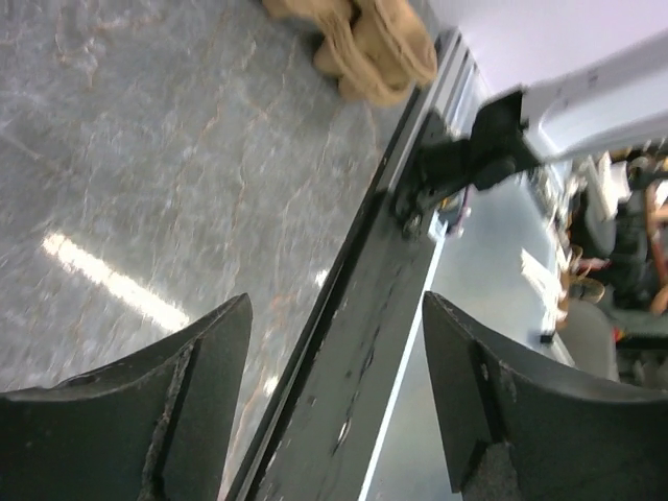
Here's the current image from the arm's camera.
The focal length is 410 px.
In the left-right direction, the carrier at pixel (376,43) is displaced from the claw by 3.4 centimetres to the right.
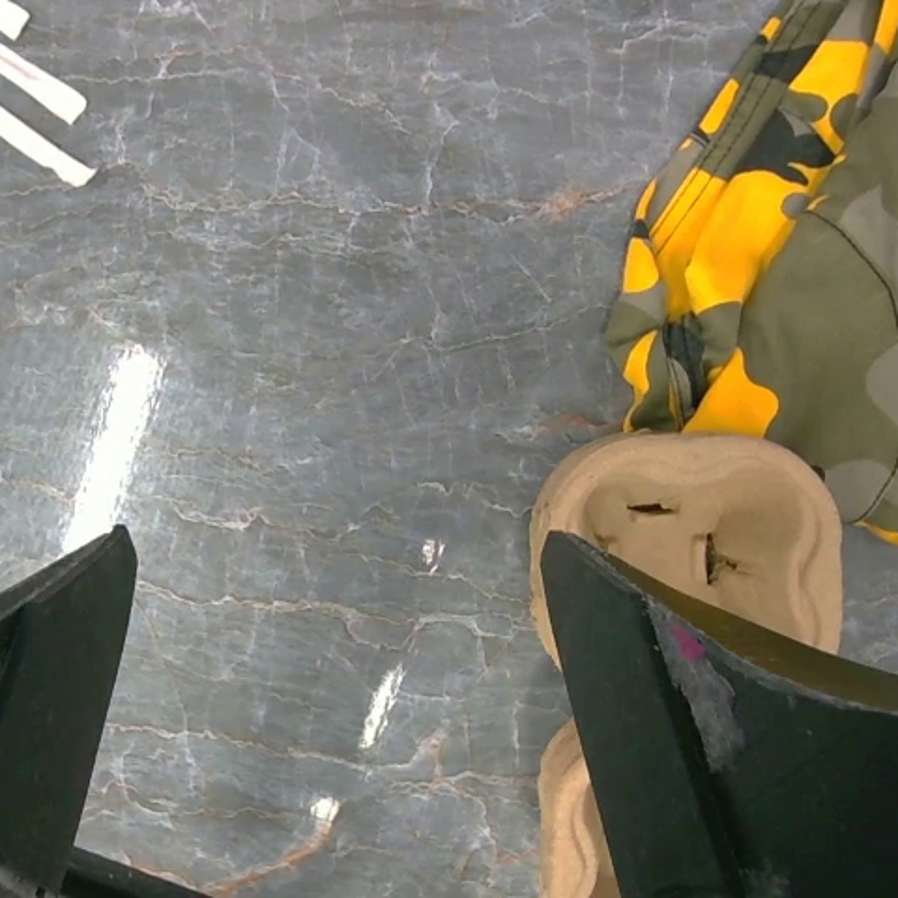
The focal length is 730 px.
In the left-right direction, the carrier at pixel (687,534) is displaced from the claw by 14.5 centimetres to the right.
